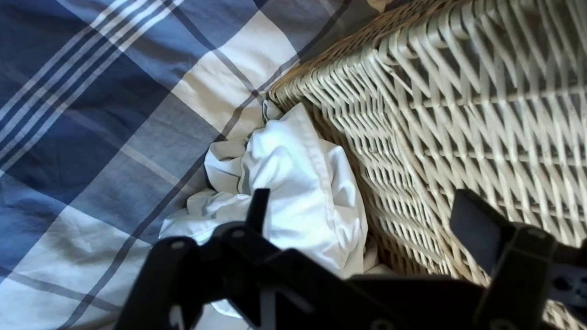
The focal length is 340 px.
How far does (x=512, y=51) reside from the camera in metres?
0.198

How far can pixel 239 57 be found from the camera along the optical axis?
1.333 feet

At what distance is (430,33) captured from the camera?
224 millimetres

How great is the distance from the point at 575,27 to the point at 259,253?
7.61 inches

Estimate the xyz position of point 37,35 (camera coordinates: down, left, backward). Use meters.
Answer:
(-0.120, 0.236, -0.308)

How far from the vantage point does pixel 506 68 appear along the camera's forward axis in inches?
8.15

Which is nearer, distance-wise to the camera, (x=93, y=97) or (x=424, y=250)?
(x=93, y=97)

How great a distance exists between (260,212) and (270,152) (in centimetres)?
26.2

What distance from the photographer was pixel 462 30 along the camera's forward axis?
0.208 m

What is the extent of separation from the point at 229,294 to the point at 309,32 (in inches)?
15.47

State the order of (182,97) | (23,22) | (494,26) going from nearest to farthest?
(494,26) < (23,22) < (182,97)

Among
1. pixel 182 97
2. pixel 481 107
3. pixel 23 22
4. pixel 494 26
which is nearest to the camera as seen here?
pixel 494 26

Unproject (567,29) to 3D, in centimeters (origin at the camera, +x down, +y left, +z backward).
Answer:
(-7.0, -13.9, -17.2)

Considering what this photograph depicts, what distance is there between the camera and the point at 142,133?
363 millimetres

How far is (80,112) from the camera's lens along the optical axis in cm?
33.2

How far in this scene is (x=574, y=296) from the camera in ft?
0.369

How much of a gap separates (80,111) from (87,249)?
145mm

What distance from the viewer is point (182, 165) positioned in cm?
39.5

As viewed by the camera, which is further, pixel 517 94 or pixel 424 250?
pixel 424 250

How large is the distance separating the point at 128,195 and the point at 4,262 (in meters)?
0.120

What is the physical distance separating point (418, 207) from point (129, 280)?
332mm

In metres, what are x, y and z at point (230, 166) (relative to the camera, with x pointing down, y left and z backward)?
(0.000, 0.079, -0.407)

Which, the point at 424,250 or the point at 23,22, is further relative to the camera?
the point at 424,250
